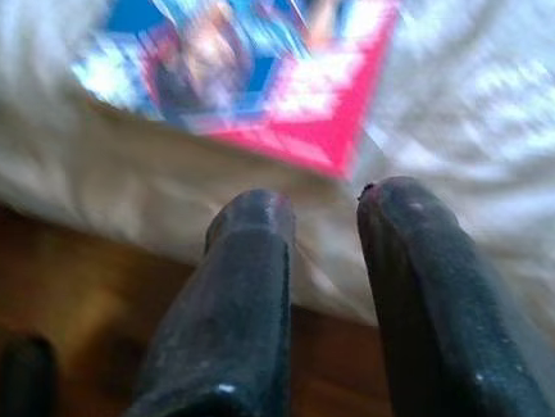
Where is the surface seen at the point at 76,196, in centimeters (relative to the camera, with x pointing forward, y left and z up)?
(31.8, 12.2, 0.7)

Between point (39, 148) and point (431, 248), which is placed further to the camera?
point (39, 148)

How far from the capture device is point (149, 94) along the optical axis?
27.0cm

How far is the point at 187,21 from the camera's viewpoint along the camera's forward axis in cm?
27.2

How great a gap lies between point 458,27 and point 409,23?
0.097 ft

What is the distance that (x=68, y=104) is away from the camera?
0.282 metres

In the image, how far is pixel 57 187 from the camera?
1.041ft

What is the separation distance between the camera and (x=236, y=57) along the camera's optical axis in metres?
0.270

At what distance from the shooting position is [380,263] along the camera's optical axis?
0.086 metres

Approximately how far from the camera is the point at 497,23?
288 mm

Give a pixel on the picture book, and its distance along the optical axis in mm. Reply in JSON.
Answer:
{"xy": [254, 3], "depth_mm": 274}

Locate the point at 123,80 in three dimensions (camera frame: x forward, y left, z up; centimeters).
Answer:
(27.1, 8.1, 6.8)

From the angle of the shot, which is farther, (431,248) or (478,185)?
(478,185)

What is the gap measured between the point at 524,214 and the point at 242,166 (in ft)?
0.534

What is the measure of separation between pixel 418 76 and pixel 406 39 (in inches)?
0.89

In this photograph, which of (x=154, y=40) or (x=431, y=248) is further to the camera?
(x=154, y=40)

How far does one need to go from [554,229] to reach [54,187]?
29.7 cm

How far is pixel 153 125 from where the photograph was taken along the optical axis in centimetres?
28.1

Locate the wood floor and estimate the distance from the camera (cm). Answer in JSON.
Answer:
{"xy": [18, 273], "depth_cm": 84.3}
